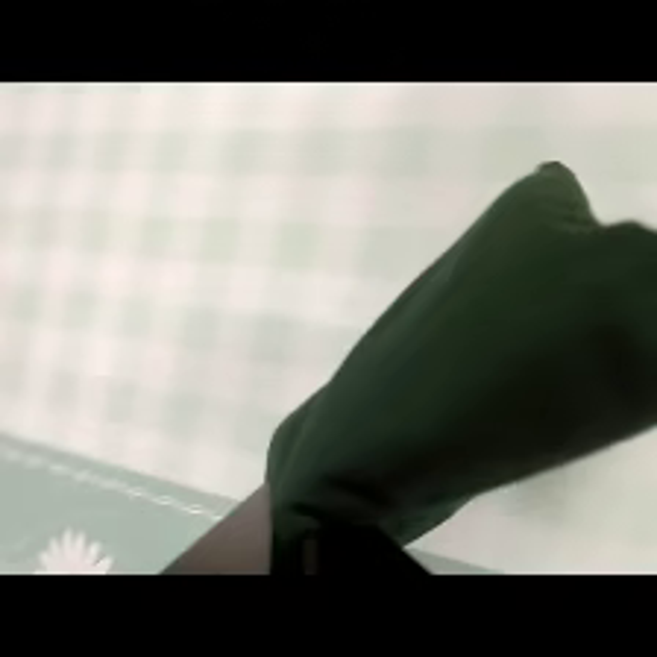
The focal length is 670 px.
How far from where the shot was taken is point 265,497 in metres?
0.177

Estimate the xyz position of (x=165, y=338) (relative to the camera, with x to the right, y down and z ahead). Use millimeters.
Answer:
(-114, -25, 640)

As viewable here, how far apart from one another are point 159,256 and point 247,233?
0.100 m

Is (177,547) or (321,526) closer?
(321,526)

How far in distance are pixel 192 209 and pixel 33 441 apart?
0.303 metres

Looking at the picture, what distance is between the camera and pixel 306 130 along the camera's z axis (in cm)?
58.4

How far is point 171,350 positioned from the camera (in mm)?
636

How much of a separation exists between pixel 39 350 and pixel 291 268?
1.012ft

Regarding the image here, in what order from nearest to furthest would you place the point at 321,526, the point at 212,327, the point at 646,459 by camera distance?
the point at 321,526, the point at 646,459, the point at 212,327

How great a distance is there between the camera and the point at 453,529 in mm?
499

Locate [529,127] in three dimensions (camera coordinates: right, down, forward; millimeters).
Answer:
(177, -173, 490)

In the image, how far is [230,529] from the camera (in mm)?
156

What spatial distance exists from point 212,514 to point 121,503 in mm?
109

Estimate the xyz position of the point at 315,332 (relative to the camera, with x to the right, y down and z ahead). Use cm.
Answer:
(2.5, -2.7, 56.5)

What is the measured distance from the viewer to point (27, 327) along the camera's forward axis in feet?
2.392

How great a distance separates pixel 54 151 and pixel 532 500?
0.594 m

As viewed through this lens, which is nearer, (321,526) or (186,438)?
(321,526)

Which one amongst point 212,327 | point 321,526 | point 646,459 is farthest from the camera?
point 212,327

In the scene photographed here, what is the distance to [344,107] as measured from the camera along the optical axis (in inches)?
22.33

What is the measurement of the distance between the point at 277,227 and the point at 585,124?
0.250 m

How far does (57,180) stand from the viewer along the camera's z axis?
72.3 centimetres

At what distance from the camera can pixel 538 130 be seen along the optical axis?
0.487 metres

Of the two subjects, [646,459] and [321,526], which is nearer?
[321,526]
